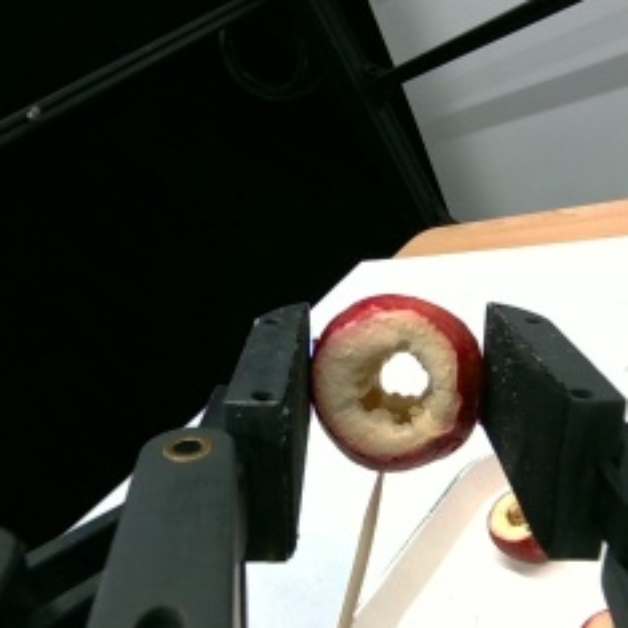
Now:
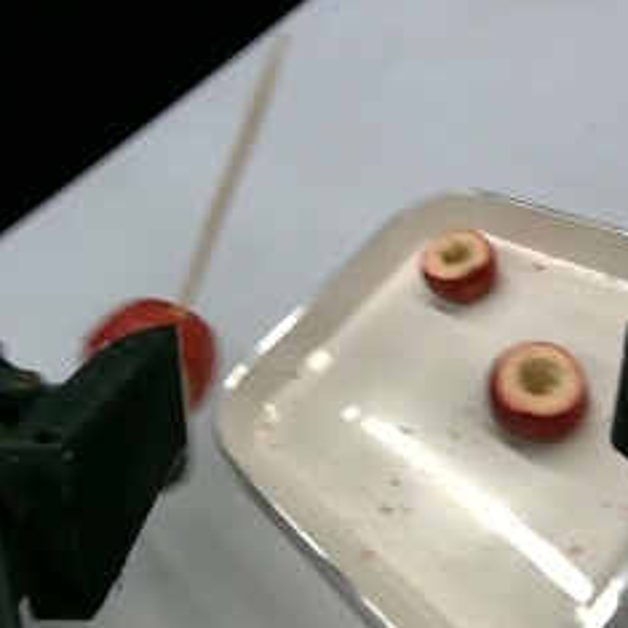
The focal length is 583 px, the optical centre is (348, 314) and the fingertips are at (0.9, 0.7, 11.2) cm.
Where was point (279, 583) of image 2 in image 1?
out of view
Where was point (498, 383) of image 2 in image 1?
out of view
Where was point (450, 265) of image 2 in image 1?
[513, 526]
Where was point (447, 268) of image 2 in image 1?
[510, 529]
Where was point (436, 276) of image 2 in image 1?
[502, 537]
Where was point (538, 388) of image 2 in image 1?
out of view
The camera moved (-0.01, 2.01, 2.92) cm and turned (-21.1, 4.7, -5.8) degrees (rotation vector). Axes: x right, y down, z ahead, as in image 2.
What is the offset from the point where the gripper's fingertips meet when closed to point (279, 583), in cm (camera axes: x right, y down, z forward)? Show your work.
Match in image 1: out of view, so can't triangulate
Depth by eye ≈ 18.8 cm
Right of the camera = (x − centre x) × depth / focal length = (279 − 348) × 18.8 / 583 = -2.2 cm
Down from the camera = (y − centre y) × depth / focal length = (583 − 314) × 18.8 / 583 = 8.7 cm
Offset = (right, down, depth) − fingertips = (-2.2, 8.7, 18.8) − (0.9, 0.7, 11.2) = (-3.1, 8.0, 7.6) cm
Between the fingers? no
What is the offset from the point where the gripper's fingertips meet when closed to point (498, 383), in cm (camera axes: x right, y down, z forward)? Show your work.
Match in image 1: out of view, so can't triangulate
Depth by eye ≈ 17.8 cm
Right of the camera = (x − centre x) × depth / focal length = (498 − 348) × 17.8 / 583 = 4.6 cm
Down from the camera = (y − centre y) × depth / focal length = (383 − 314) × 17.8 / 583 = 2.1 cm
Offset = (right, down, depth) − fingertips = (4.6, 2.1, 17.8) − (0.9, 0.7, 11.2) = (3.7, 1.4, 6.6) cm
Between the fingers? no
